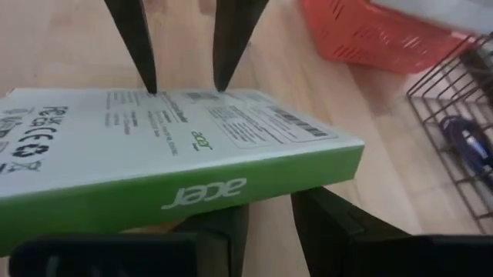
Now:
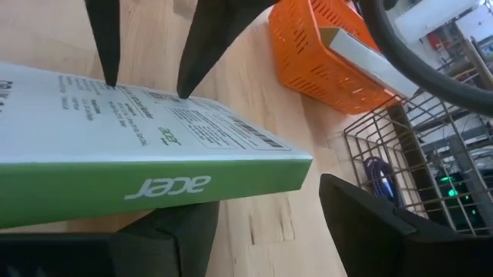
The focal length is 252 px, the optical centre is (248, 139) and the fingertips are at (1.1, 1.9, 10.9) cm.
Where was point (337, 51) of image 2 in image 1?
[380, 3]
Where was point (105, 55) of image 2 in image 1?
[141, 64]
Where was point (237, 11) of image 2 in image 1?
out of view
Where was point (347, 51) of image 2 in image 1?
[393, 1]
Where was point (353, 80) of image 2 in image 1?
[406, 33]
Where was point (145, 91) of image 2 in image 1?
[184, 92]
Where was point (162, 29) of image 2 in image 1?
[193, 32]
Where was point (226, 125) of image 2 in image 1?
[265, 117]
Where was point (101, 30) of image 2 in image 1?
[130, 39]
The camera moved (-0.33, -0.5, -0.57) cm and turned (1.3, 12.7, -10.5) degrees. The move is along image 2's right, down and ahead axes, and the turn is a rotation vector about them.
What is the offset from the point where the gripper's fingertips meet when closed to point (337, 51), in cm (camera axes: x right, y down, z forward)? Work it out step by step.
Match in image 1: (380, 3)
Lens distortion: small
Corrected for the turn = (380, 3) rotated by (-1.3, -12.7, 10.5) degrees = (334, 41)
Disparity in y = 41 - 51 = -10 px
Pixels from centre = 41 - 139 = -98 px
Depth = (focal length · move down - pixels from centre · move ahead) / disparity = (252 · (-0.5) - (-98) · (-0.57)) / (-10) = (-126 - 55.86) / (-10) = -181.86 / (-10) = 18.2 cm
Right of the camera ≈ 6.5 cm
Down from the camera ≈ -6.5 cm
From the fingertips = (right, down, depth) - fingertips = (6.5, -6.5, 18.2) - (1.1, 1.9, 10.9) = (5.4, -8.4, 7.3) cm
Is that point where the fingertips would close? no
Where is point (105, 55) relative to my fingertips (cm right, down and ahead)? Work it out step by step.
Match in image 1: (141, 64)
Lens distortion: small, but the shift is too small to rely on once the turn is undone
Depth by eye ≈ 10.1 cm
Right of the camera = (x - centre x) · depth / focal length = (105 - 248) · 10.1 / 252 = -5.7 cm
Down from the camera = (y - centre y) · depth / focal length = (55 - 139) · 10.1 / 252 = -3.4 cm
From the fingertips = (right, down, depth) - fingertips = (-5.7, -3.4, 10.1) - (1.1, 1.9, 10.9) = (-6.8, -5.3, -0.8) cm
Is that point where the fingertips would close? no
